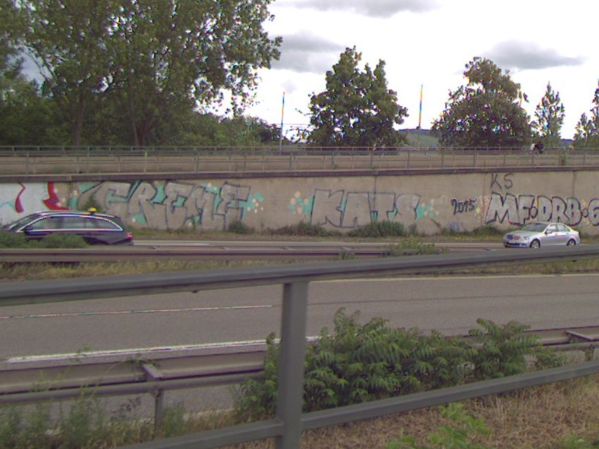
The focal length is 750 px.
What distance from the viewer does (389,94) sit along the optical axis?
51.8 meters

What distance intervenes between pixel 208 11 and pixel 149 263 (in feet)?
116

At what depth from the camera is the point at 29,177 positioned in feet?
105

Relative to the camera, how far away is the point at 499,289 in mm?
19949

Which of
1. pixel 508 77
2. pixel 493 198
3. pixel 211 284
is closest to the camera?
pixel 211 284

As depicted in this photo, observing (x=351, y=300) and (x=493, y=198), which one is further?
(x=493, y=198)

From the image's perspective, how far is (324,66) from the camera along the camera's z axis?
174 feet

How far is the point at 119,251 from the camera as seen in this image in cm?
1926

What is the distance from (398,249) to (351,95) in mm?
28250

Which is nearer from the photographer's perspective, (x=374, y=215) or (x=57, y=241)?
(x=57, y=241)

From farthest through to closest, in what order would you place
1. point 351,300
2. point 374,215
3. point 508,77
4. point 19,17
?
point 508,77 → point 374,215 → point 19,17 → point 351,300

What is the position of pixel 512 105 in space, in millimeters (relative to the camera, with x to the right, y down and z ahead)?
(16456, -8870, 56419)

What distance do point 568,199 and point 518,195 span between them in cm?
471

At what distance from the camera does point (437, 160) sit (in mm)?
42639

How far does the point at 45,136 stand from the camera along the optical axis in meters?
50.2

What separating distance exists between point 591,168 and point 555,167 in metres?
3.62

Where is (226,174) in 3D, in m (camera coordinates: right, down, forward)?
(-3.48, -2.38, 36.20)

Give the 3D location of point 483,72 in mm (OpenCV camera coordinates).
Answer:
(14636, -11552, 57826)

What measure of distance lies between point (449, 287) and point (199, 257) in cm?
671

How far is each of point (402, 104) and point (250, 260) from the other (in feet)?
109

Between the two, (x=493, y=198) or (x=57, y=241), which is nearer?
(x=57, y=241)

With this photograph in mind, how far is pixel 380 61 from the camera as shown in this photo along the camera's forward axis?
52.7 m

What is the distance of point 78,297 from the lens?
15688 mm
